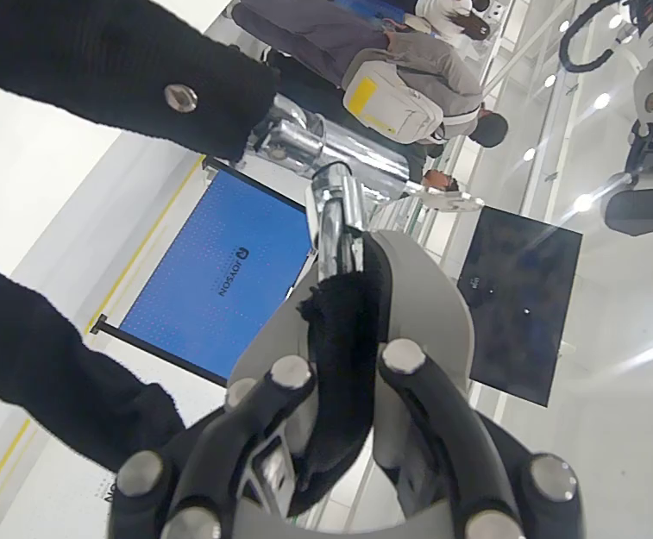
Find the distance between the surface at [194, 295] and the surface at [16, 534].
Looks like 180 cm.
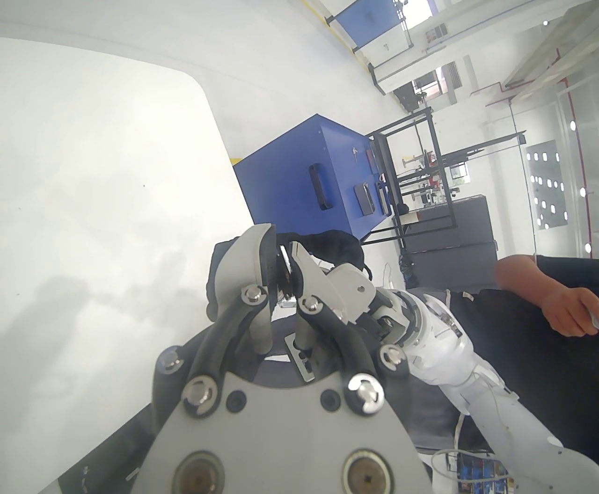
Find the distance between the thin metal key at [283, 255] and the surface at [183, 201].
Looks like 40 cm.
